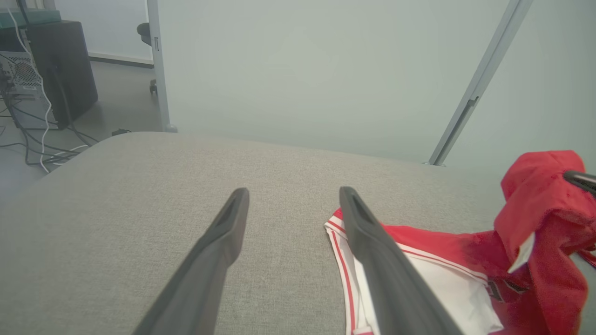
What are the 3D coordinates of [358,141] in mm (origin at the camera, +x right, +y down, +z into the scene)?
(233, -139, 877)

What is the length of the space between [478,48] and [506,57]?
11.4 centimetres

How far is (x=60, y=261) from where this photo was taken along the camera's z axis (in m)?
0.21

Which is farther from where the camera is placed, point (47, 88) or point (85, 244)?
point (47, 88)

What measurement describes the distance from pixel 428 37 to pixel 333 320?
2.722ft

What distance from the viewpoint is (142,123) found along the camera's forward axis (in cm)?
149.6

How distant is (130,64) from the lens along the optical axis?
2518mm

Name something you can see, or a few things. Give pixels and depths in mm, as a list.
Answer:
- garment [447,279]: 253 mm

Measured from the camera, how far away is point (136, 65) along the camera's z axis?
8.305 feet

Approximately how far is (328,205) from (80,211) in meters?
0.32

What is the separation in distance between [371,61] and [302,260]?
70.1 centimetres

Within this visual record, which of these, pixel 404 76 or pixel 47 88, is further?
pixel 47 88

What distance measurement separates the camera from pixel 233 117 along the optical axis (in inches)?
32.33

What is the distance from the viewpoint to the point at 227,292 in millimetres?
214

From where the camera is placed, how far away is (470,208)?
1.297 ft

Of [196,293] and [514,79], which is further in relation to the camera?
[514,79]

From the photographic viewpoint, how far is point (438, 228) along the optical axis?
1.095 ft

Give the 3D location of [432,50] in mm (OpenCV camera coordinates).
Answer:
(427, -407, 706)
